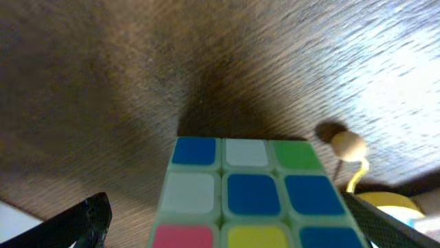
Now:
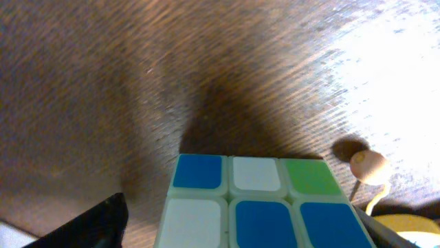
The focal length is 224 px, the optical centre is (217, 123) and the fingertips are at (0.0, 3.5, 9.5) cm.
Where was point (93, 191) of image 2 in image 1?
[97, 173]
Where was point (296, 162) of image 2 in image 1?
[283, 143]
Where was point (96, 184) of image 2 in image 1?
[100, 166]
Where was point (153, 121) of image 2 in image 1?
[153, 106]
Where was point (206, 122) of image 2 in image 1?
[201, 107]
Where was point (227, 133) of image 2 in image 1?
[220, 117]
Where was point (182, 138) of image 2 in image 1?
[179, 122]
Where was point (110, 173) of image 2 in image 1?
[113, 156]
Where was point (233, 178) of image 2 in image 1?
[225, 156]
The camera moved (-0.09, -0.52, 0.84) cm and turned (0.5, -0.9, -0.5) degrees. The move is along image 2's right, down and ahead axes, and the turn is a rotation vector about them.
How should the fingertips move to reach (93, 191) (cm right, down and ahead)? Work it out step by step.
In image 1: (97, 173)
Lens distortion: small
Corrected for the turn = (97, 173) rotated by (-0.5, 0.9, 0.5) degrees = (101, 174)
Parallax in y = 174 - 191 = -17 px
Pixels from centre = 174 - 123 = 51 px
Depth = (focal length * move down - pixels from centre * move ahead) / parallax = (224 * (-0.52) - 51 * 0.84) / (-17) = (-116.48 - 42.84) / (-17) = -159.32 / (-17) = 9.4 cm
Right of the camera = (x - centre x) * depth / focal length = (93 - 217) * 9.4 / 224 = -5.2 cm
Down from the camera = (y - centre y) * depth / focal length = (191 - 123) * 9.4 / 224 = 2.9 cm
Offset = (right, down, depth) - fingertips = (-5.2, 2.9, 9.4) - (0.0, 3.5, 9.5) = (-5.2, -0.6, -0.1) cm
If I closed now, would that point be between the fingertips? no
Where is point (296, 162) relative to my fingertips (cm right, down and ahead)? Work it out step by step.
In image 1: (283, 143)
Lens distortion: small
Corrected for the turn = (283, 143) rotated by (-0.5, 0.9, 0.5) degrees = (287, 146)
Parallax in y = 146 - 162 = -16 px
Pixels from centre = 146 - 123 = 23 px
Depth = (focal length * move down - pixels from centre * move ahead) / parallax = (224 * (-0.52) - 23 * 0.84) / (-16) = (-116.48 - 19.32) / (-16) = -135.8 / (-16) = 8.5 cm
Right of the camera = (x - centre x) * depth / focal length = (296 - 217) * 8.5 / 224 = 3.0 cm
Down from the camera = (y - centre y) * depth / focal length = (162 - 123) * 8.5 / 224 = 1.5 cm
Offset = (right, down, depth) - fingertips = (3.0, 1.5, 8.5) - (0.0, 3.5, 9.5) = (3.0, -2.0, -1.0) cm
If I closed now, would that point be between the fingertips? no
